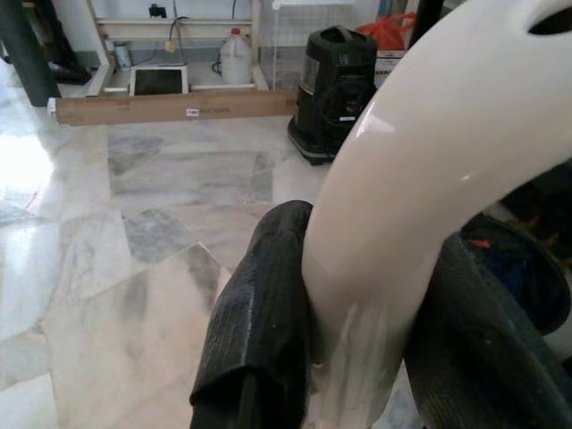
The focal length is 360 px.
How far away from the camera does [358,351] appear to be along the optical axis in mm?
66

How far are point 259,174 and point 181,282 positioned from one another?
1.561ft

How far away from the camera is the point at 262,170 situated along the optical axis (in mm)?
1249

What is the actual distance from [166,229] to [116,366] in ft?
1.276

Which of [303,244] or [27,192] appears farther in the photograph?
[27,192]

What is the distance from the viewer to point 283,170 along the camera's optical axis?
4.121ft

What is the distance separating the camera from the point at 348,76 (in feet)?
3.630

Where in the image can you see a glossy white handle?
(429, 179)

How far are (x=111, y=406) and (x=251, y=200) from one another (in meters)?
0.642

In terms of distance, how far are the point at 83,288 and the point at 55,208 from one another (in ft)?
1.069

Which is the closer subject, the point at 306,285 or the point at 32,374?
the point at 306,285

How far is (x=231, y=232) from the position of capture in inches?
40.73

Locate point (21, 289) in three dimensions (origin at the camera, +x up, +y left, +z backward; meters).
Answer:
(-0.194, 0.640, -0.872)

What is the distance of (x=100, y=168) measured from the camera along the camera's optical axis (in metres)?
1.210

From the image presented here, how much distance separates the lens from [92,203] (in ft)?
3.577

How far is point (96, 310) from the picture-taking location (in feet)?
2.766

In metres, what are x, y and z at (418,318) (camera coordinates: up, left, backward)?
(-0.020, -0.024, -0.065)

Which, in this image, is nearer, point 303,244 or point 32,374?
point 303,244
